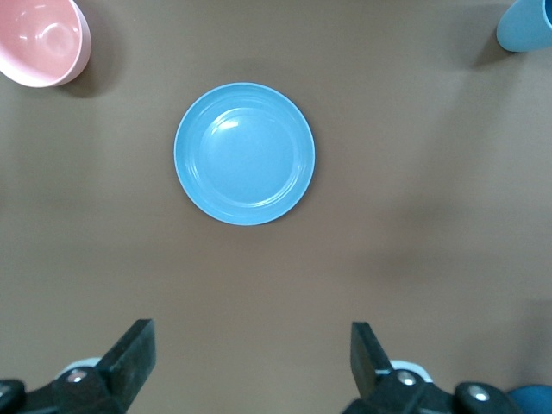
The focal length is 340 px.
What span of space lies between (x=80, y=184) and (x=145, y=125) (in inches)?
5.60

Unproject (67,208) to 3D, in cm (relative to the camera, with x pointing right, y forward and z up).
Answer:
(-33.5, 52.6, 0.0)

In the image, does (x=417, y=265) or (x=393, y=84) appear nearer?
(x=393, y=84)

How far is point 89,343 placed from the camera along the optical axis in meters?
0.574

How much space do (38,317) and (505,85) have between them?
32.13 inches

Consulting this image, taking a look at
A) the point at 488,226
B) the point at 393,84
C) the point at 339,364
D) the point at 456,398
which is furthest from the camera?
the point at 339,364

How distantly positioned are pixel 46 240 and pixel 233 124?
36.4 cm

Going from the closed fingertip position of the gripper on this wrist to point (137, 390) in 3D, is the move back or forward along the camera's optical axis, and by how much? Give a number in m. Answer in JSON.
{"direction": "back", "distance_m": 0.031}

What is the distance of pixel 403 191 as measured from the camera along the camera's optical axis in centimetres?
48.8

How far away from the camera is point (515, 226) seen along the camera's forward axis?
48.8 cm

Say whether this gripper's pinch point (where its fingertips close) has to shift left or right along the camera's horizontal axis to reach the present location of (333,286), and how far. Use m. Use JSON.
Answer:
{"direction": "right", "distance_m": 0.097}

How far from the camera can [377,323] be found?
532mm

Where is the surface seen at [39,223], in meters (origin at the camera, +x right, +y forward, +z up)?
(-0.387, 0.535, -0.025)

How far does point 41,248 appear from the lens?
1.783 feet

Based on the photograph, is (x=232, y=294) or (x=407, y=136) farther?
(x=232, y=294)

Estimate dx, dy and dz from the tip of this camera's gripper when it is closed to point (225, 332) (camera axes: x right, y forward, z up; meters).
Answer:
(-0.076, 0.388, -0.146)

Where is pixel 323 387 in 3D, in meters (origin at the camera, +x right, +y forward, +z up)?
(0.076, 0.562, -0.304)

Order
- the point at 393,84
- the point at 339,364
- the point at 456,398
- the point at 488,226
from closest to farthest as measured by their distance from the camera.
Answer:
the point at 456,398 < the point at 393,84 < the point at 488,226 < the point at 339,364

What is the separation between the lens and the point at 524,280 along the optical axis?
19.80 inches

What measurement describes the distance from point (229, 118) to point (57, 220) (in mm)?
327

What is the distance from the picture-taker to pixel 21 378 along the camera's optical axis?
59.6cm

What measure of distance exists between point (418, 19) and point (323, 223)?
1.008 ft

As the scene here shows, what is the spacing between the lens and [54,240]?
0.539 m

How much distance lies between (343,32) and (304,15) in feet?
0.191

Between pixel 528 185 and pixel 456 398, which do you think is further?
pixel 528 185

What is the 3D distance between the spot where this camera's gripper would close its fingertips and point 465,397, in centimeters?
9.5

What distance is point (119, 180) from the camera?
51.2 centimetres
